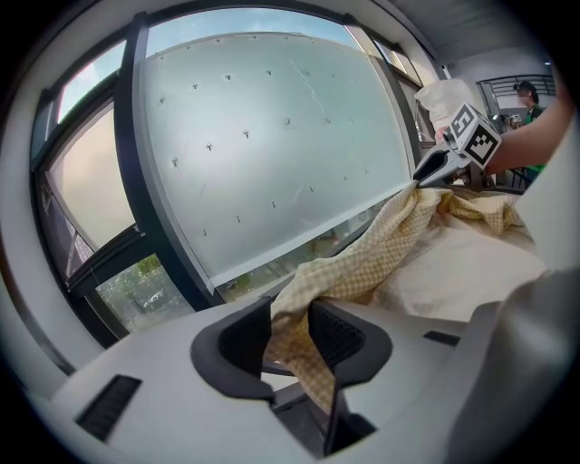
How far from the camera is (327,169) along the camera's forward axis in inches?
24.75

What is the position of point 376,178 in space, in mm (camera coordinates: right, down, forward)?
(539, -338, 758)

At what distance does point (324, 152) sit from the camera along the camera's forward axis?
0.605 meters

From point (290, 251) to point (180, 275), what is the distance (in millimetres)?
462

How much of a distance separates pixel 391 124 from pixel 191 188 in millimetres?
1327

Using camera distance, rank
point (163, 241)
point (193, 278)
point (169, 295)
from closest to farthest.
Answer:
point (163, 241) → point (193, 278) → point (169, 295)

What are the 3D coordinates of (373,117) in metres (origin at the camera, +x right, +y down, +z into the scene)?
(0.537, -0.746, 0.661)

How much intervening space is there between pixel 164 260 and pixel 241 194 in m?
0.377

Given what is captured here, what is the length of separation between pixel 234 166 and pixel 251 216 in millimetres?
213

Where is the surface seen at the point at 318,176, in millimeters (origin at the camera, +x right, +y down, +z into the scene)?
(129, -262, 620)

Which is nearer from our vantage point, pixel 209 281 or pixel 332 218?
pixel 209 281

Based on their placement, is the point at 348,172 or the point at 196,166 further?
the point at 348,172

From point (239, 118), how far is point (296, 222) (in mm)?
517

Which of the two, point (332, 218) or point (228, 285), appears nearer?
point (228, 285)

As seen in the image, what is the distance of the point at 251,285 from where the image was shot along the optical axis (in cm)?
62.0

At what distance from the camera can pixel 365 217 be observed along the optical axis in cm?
77.6

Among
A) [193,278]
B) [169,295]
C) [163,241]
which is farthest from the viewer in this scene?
[169,295]

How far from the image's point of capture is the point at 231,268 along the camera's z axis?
56.9cm

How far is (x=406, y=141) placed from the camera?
0.782 meters

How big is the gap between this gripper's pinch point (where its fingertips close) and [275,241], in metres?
0.511

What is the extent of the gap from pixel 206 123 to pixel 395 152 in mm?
1177

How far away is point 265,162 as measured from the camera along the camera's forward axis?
0.526 metres

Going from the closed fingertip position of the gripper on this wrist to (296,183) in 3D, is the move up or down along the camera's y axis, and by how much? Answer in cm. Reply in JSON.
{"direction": "up", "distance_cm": 26.7}

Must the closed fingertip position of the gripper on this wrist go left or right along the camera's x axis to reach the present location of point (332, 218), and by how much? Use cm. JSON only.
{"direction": "right", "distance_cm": 20.5}

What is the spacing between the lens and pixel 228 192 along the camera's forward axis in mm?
504

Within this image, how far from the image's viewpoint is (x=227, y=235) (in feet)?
1.760

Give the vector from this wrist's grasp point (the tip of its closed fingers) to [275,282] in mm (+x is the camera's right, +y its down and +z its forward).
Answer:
(-89, 200, 546)
